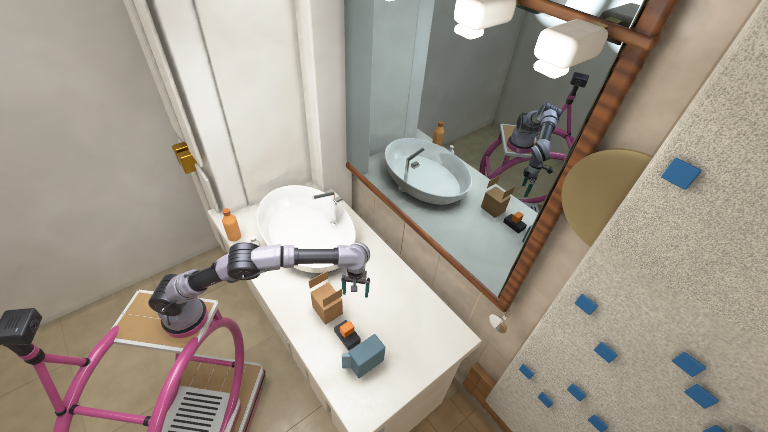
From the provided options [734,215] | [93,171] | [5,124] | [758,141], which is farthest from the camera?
[93,171]

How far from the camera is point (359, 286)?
1.960m

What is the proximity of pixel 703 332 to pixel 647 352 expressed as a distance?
200mm

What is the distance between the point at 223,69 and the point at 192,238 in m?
1.697

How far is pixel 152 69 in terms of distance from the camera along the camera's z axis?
1937mm

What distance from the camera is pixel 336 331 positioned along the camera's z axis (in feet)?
5.711

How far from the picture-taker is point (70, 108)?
199.8cm

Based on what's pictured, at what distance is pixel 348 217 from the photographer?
7.038 feet

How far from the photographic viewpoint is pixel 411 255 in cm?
237.6

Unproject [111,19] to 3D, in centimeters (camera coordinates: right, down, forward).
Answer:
(-134.9, -97.3, 188.7)

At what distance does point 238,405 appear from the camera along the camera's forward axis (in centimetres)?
209.8

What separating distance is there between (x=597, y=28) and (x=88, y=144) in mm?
2507

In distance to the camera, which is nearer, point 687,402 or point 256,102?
point 687,402

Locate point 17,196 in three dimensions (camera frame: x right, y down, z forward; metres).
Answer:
(-2.006, -0.107, 2.086)

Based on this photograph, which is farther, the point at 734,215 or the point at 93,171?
the point at 93,171

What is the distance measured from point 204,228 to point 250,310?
76.5 cm

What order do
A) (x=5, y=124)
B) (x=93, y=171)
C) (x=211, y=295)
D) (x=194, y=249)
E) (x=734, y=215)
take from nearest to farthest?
(x=734, y=215) → (x=5, y=124) → (x=93, y=171) → (x=211, y=295) → (x=194, y=249)

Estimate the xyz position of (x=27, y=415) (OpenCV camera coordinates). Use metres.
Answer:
(-2.097, 1.173, 2.241)

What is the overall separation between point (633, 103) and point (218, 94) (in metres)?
1.678

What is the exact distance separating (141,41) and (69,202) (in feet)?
3.677

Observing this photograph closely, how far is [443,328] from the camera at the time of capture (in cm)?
182.2

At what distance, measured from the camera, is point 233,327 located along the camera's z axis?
6.327 feet

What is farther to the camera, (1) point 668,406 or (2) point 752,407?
(1) point 668,406
